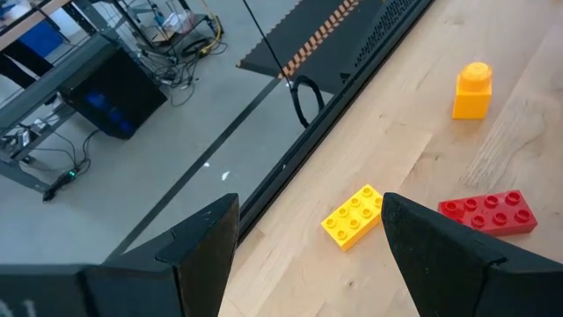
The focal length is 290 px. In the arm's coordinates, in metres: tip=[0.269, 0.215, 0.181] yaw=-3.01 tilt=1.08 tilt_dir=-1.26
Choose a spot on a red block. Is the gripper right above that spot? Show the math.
Red block: pixel (490, 214)
Where the gripper would land: (366, 315)
Error right in the picture: about 0.116 m
Error up in the picture: about 0.063 m
Picture right, in the arm's axes = (cos(yaw), sin(yaw)) = (cos(-3.01), sin(-3.01)) = (-0.991, -0.131)
Picture up, in the arm's axes = (-sin(yaw), cos(yaw)) = (0.131, -0.991)
Move = error right * picture right + error up * picture up = 0.116 * (-0.991, -0.131) + 0.063 * (0.131, -0.991) = (-0.107, -0.078) m
New position = tip + move = (0.269, 0.215) + (-0.107, -0.078) = (0.162, 0.137) m
Distance to move = sqrt((-0.107)^2 + (-0.078)^2) = 0.132 m
Lined up (within 0.02 m)? 0.132 >= 0.02, so no
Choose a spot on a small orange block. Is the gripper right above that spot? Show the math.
Small orange block: pixel (472, 91)
Where the gripper would land: (366, 315)
Error right in the picture: about 0.145 m
Error up in the picture: about 0.183 m
Picture right, in the arm's axes = (cos(yaw), sin(yaw)) = (cos(-3.01), sin(-3.01)) = (-0.991, -0.131)
Picture up, in the arm's axes = (-sin(yaw), cos(yaw)) = (0.131, -0.991)
Move = error right * picture right + error up * picture up = 0.145 * (-0.991, -0.131) + 0.183 * (0.131, -0.991) = (-0.120, -0.200) m
New position = tip + move = (0.269, 0.215) + (-0.120, -0.200) = (0.149, 0.015) m
Distance to move = sqrt((-0.120)^2 + (-0.200)^2) = 0.233 m
Lined up (within 0.02 m)? 0.233 >= 0.02, so no
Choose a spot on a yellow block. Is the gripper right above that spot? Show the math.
Yellow block: pixel (354, 217)
Where the gripper would land: (366, 315)
Error right in the picture: about 0.005 m (measured in the arm's xy plane; from this camera angle, the point appears left of the landing spot)
Error up in the picture: about 0.082 m
Picture right, in the arm's axes = (cos(yaw), sin(yaw)) = (cos(-3.01), sin(-3.01)) = (-0.991, -0.131)
Picture up, in the arm's axes = (-sin(yaw), cos(yaw)) = (0.131, -0.991)
Move = error right * picture right + error up * picture up = 0.005 * (-0.991, -0.131) + 0.082 * (0.131, -0.991) = (0.006, -0.082) m
New position = tip + move = (0.269, 0.215) + (0.006, -0.082) = (0.275, 0.133) m
Distance to move = sqrt(0.006^2 + (-0.082)^2) = 0.082 m
Lined up (within 0.02 m)? 0.082 >= 0.02, so no
